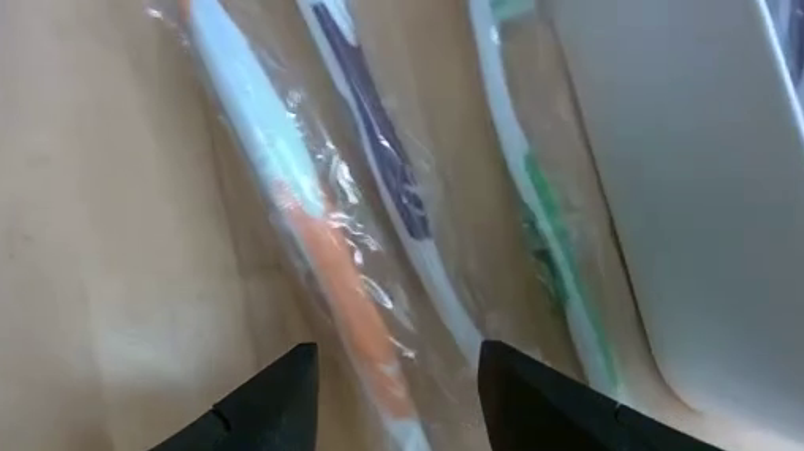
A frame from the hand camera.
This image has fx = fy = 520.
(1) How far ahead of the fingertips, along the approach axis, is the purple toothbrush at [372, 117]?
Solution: 4 cm.
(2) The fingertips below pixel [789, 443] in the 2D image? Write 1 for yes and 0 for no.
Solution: 0.
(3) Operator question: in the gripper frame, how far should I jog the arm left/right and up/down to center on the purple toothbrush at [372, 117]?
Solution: Left by 1 cm / up by 5 cm.
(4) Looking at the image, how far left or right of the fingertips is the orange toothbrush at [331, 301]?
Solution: Left by 2 cm.
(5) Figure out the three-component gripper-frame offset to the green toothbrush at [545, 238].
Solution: Right by 4 cm / up by 2 cm / forward by 3 cm.
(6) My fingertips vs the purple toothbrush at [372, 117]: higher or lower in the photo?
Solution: Lower.
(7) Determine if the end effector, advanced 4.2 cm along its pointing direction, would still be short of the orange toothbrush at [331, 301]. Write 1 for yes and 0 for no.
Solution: 0
